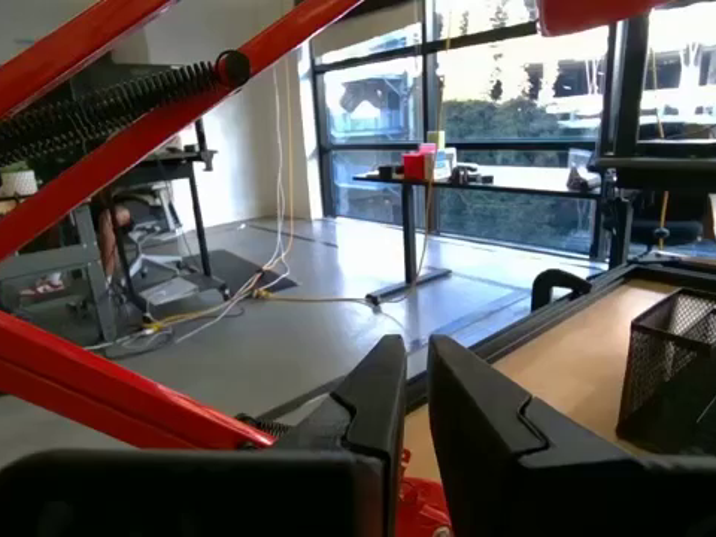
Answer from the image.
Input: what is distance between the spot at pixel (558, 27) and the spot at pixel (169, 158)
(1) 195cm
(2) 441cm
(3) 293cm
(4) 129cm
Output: (3) 293cm
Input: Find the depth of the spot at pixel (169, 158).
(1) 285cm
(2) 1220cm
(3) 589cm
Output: (1) 285cm
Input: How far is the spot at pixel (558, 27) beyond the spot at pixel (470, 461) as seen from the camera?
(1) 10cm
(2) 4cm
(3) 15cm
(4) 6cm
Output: (3) 15cm
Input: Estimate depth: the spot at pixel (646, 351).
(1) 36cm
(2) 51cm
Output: (1) 36cm
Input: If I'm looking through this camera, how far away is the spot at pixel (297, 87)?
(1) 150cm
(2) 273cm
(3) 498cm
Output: (3) 498cm
